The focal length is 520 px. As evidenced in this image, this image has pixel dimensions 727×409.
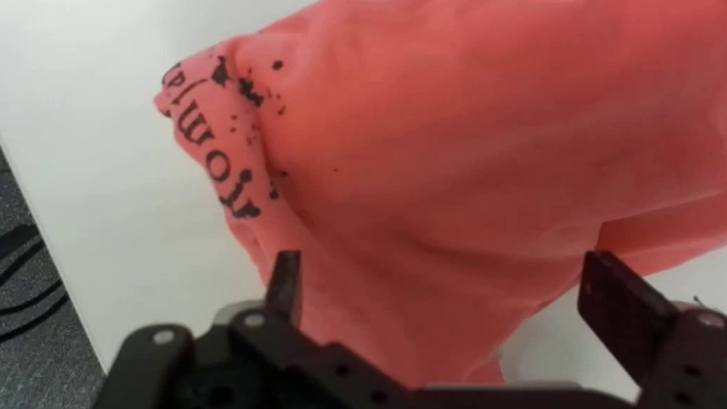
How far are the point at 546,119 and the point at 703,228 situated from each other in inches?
4.88

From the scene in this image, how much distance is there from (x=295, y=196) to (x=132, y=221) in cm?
10.6

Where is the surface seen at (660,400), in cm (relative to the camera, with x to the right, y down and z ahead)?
(4.7, 3.1, 8.5)

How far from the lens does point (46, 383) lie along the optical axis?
1.05m

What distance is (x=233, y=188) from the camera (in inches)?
6.52

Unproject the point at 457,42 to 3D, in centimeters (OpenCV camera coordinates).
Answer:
(3.1, -5.4, 17.4)

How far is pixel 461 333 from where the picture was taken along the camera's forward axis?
8.77 inches

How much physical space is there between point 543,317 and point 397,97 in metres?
0.18

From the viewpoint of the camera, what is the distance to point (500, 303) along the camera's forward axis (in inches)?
8.81

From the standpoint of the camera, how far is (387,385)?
0.09 meters

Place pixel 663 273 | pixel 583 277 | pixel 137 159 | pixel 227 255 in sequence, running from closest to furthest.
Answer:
pixel 583 277, pixel 137 159, pixel 227 255, pixel 663 273

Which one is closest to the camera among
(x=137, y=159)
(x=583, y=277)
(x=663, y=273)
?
(x=583, y=277)

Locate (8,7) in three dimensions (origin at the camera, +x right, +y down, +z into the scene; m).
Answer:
(-0.146, -0.081, 0.206)

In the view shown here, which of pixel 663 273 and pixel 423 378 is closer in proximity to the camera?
pixel 423 378

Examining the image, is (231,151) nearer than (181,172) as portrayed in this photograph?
Yes

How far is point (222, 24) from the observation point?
22.4 centimetres

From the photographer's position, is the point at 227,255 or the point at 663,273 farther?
the point at 663,273

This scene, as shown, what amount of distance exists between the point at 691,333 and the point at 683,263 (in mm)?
220

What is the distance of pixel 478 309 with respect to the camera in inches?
8.73

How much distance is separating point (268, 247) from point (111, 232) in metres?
0.11

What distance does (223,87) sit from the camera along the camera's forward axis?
0.552ft

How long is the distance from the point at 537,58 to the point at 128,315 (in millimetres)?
217

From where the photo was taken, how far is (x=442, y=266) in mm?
209
